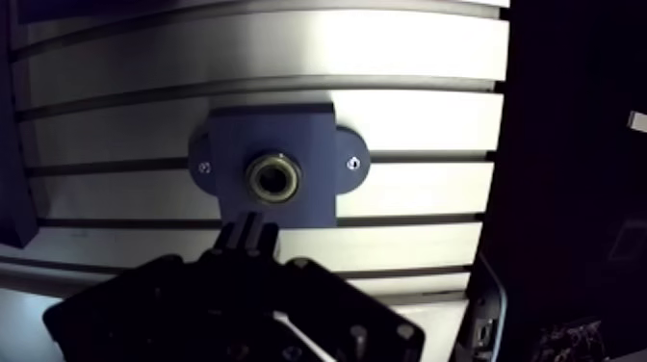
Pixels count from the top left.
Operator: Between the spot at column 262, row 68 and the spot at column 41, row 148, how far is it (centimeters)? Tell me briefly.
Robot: Looks like 19.5 cm.
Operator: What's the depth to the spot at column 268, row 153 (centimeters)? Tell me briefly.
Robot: It's 21.1 cm away.
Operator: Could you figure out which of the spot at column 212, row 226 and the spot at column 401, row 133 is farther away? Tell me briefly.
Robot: It would be the spot at column 212, row 226.
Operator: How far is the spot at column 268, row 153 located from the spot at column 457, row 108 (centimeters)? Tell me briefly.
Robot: They're about 12.5 cm apart.
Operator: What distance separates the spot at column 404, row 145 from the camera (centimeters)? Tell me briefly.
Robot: Roughly 23.8 cm from the viewpoint.
